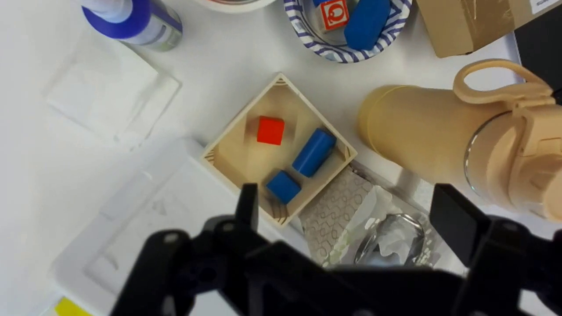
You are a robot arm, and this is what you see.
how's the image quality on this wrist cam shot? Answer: bright, slightly soft
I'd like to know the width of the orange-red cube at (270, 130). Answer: About 1.3 inches across.
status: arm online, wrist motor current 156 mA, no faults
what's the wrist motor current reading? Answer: 156 mA
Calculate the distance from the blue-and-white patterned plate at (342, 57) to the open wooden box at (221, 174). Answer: About 8.1 inches, straight-line.
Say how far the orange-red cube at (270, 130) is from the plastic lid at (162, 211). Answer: ~7.2 inches
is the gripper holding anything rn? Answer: no, nothing held
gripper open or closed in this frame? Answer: The gripper is open.
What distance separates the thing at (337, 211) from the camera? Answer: Roughly 14.7 inches.
